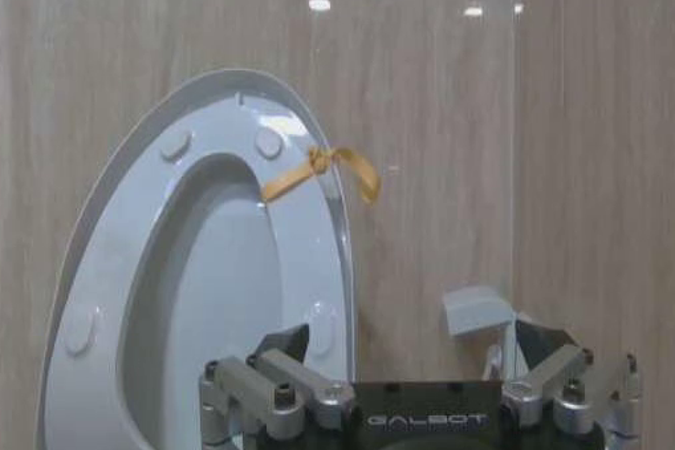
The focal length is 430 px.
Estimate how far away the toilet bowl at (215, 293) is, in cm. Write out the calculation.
Physical size ≈ 38.1 cm
Edges: (56, 293), (352, 293)
Size in the image = 352 - 56 = 296 px
Depth = focal length * physical size / size in the image = 430 * 38.1 / 296 = 55.3 cm
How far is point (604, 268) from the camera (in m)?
0.468
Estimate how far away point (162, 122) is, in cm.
62.4
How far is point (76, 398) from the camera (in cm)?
51.0
